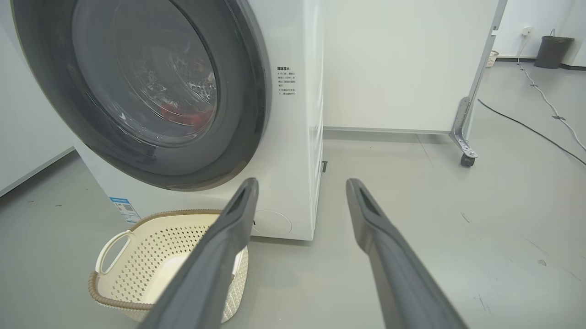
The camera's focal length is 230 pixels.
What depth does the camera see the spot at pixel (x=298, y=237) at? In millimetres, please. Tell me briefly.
The range from the camera to the spot at pixel (x=298, y=237) is 601 mm.
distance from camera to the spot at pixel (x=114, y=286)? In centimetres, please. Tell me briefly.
The spot at pixel (x=114, y=286) appears at a camera distance of 43.8 cm.
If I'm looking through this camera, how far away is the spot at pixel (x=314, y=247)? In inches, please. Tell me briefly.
The spot at pixel (x=314, y=247) appears at a camera distance of 24.3 in.
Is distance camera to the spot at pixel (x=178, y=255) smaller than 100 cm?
yes
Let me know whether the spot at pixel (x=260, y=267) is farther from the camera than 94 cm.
no
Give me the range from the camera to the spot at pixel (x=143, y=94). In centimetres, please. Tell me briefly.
From where the picture was taken, the spot at pixel (x=143, y=94) is about 47.8 cm away.
